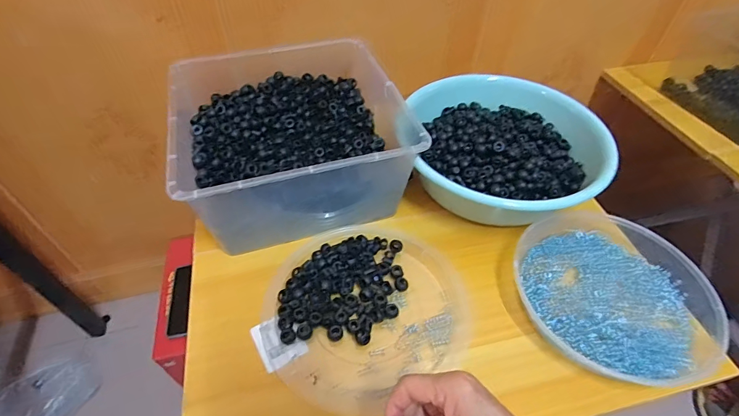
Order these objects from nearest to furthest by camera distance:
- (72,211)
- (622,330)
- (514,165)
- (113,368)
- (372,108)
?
(622,330), (514,165), (372,108), (72,211), (113,368)

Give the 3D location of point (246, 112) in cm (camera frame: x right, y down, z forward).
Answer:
(-18.3, -14.2, 58.4)

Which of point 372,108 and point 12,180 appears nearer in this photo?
point 372,108

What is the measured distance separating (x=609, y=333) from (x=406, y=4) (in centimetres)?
58.0

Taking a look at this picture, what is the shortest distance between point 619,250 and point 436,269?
25.2 centimetres

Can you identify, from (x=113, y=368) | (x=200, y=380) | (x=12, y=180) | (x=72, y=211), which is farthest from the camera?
(x=113, y=368)

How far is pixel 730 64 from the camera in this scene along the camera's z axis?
0.826 metres

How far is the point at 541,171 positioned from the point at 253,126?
422mm

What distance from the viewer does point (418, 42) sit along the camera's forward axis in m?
0.722

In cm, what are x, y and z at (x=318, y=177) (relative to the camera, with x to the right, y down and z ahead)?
(-6.1, -3.7, 47.2)

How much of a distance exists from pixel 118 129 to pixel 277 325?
19.39 inches

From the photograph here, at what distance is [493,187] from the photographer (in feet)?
1.681

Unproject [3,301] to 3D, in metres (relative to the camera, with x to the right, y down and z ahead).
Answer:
(-0.843, 0.215, 0.902)

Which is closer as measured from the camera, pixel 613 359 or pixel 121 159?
pixel 613 359

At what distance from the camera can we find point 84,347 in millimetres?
927

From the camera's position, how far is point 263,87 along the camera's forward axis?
0.622 metres

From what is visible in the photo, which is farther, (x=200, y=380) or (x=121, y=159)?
(x=121, y=159)

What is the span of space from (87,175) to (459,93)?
2.267ft

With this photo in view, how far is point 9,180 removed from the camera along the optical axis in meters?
0.693

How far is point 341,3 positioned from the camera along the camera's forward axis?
64.3 centimetres

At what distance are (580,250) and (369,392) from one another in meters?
0.338

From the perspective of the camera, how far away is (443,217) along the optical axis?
0.570 meters

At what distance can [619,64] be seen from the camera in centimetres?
86.9
